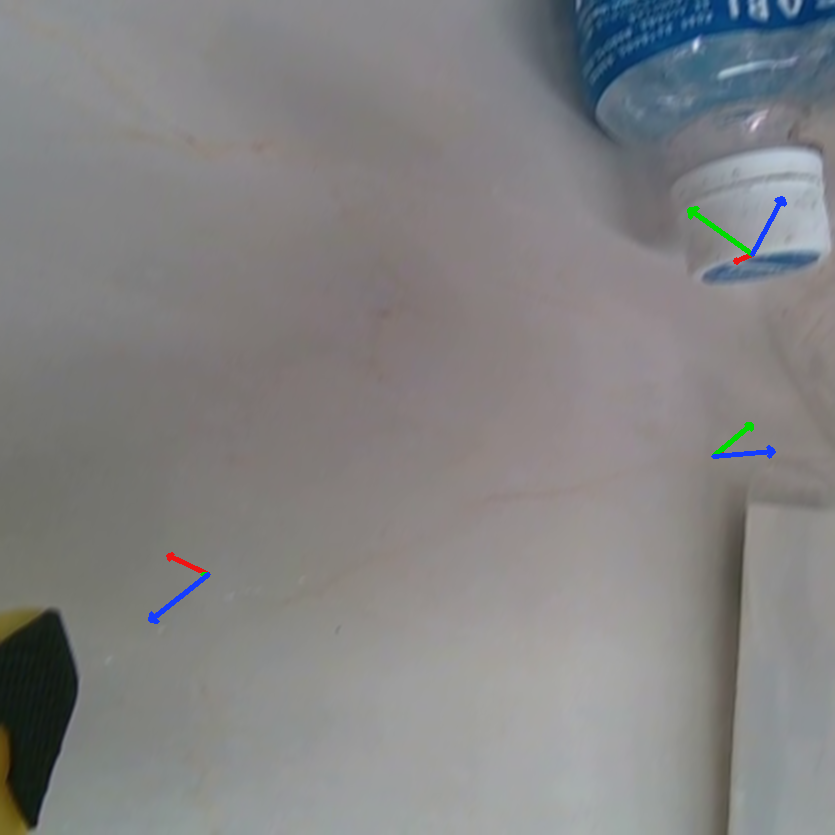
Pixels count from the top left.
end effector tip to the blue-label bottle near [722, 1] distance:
13.4 centimetres.
